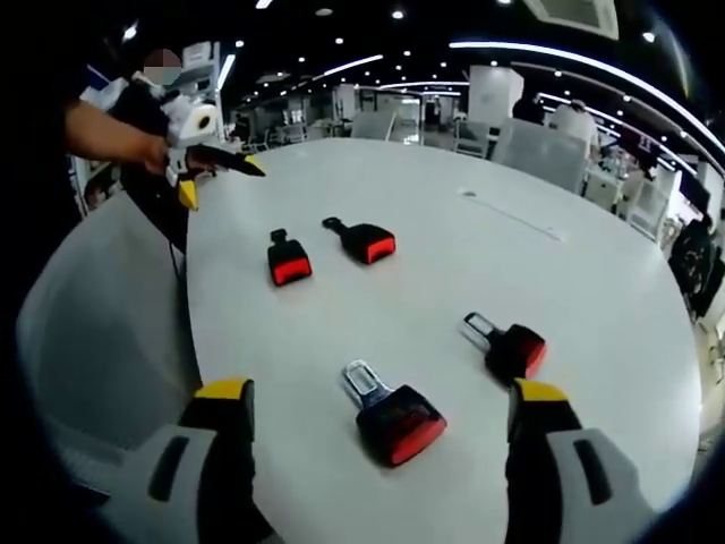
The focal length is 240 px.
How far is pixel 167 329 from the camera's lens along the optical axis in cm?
20.6

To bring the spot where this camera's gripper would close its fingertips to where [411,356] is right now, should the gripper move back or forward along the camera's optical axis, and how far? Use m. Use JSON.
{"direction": "forward", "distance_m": 0.073}

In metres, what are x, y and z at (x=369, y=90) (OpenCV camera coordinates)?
(0.016, -4.954, 4.859)

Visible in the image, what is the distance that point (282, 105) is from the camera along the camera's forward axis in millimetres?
4681

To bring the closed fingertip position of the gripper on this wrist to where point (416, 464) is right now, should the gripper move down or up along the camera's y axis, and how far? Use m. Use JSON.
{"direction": "down", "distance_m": 0.065}

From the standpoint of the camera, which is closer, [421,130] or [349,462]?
[349,462]

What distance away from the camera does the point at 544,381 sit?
0.531 ft

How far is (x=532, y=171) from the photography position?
77.0cm

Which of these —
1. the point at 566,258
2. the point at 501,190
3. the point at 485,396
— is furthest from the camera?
the point at 501,190

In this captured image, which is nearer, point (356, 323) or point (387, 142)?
point (356, 323)

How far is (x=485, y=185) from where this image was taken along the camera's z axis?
579 millimetres

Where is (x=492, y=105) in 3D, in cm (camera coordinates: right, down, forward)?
(231.9, -326.6, 320.0)

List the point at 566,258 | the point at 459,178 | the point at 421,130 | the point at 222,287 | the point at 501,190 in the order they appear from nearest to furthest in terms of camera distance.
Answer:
the point at 222,287, the point at 566,258, the point at 501,190, the point at 459,178, the point at 421,130

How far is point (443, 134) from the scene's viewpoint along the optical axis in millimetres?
4966

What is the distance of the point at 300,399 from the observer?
167 mm

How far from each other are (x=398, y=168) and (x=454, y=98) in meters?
5.812

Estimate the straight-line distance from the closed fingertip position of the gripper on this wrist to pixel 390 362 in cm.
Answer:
7.1

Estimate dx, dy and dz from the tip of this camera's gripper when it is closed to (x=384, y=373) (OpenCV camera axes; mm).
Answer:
(9, 16, 61)

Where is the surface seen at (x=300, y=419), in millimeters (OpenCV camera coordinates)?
(-52, 106, 154)

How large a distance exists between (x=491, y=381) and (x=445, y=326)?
0.233 feet

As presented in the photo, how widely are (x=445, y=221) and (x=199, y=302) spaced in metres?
0.405

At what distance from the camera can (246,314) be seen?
0.785 feet

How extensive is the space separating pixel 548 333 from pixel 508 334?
0.081 meters

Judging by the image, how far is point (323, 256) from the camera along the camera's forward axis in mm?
323

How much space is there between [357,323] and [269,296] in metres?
0.112

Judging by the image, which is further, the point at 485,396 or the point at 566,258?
the point at 566,258

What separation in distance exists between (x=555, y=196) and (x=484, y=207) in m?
0.421
